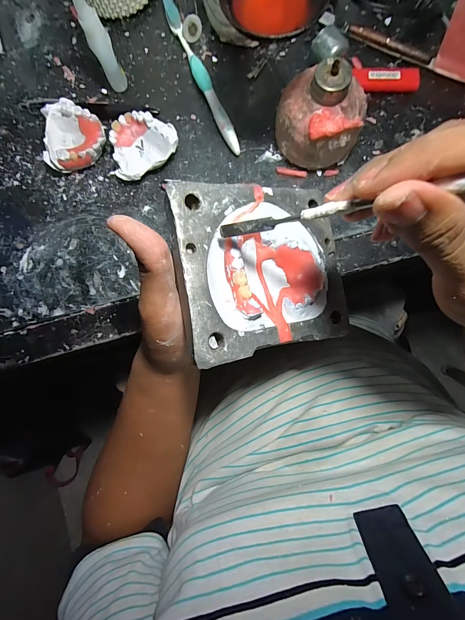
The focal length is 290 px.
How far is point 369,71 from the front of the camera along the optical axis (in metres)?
0.286

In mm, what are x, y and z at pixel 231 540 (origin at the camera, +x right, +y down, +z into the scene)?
(-1, 155, 197)

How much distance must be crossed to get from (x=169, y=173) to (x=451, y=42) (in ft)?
0.992

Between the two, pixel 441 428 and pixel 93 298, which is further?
pixel 93 298

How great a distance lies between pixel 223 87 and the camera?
30.1 cm

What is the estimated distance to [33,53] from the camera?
31.2 cm

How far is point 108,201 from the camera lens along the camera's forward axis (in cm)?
29.0

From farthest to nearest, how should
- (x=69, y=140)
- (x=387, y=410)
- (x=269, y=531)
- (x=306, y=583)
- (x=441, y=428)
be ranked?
(x=69, y=140) → (x=387, y=410) → (x=441, y=428) → (x=269, y=531) → (x=306, y=583)

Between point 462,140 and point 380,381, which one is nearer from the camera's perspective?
point 462,140

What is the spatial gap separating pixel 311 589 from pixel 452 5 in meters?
0.525

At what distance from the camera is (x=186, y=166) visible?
0.963 feet

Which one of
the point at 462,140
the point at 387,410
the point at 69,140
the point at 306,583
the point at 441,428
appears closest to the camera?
the point at 462,140

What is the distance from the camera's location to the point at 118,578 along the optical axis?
241 millimetres

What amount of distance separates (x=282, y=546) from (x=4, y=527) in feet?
3.213

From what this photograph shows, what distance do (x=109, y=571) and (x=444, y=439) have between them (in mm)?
300

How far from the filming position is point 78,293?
10.99 inches

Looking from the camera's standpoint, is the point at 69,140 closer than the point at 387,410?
No

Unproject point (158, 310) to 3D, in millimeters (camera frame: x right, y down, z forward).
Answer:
(-47, 0, 185)

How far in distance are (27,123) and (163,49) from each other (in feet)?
0.536

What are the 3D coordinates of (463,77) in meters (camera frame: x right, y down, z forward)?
(0.222, -0.223, 0.281)

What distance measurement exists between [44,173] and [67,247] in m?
0.084

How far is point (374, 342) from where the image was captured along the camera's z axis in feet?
1.077

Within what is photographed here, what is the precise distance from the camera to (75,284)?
28.0 centimetres
